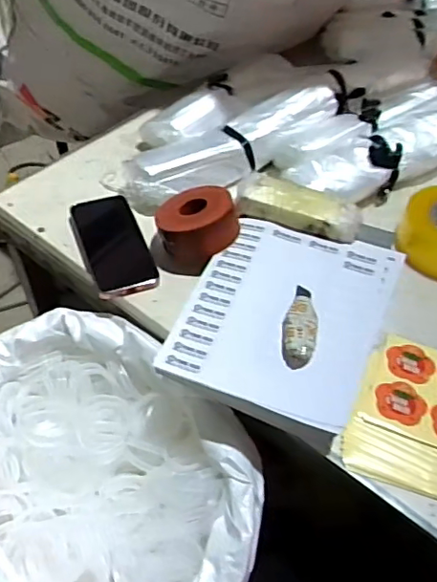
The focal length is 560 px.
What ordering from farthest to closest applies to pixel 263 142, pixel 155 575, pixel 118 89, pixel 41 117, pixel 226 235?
pixel 41 117
pixel 118 89
pixel 263 142
pixel 226 235
pixel 155 575

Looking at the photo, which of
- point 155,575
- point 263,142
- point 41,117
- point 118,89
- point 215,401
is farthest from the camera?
point 41,117

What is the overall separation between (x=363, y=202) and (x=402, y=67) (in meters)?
0.279

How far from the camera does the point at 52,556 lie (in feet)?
1.790

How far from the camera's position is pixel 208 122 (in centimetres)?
85.5

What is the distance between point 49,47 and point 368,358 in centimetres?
83.5

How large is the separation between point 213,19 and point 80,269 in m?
0.485

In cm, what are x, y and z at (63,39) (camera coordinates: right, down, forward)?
(-27.7, -44.7, 103.7)

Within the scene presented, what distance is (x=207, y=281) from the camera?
2.153 ft

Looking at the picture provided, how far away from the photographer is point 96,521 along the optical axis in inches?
23.67

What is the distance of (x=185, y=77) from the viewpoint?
1.025 meters

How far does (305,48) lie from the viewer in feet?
3.493

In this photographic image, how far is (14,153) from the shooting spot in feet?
5.108

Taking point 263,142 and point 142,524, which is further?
point 263,142

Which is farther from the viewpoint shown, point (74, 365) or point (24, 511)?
point (74, 365)

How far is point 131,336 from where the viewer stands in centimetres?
66.9

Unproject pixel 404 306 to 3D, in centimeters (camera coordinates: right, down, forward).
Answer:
(24.1, 2.1, 72.2)

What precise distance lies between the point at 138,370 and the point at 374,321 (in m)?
0.285

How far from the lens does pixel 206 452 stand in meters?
0.614

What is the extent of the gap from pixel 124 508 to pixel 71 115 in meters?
0.820

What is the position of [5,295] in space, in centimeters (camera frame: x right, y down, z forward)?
(-53.1, 1.4, 140.1)

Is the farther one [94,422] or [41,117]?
[41,117]

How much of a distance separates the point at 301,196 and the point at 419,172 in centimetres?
25.6
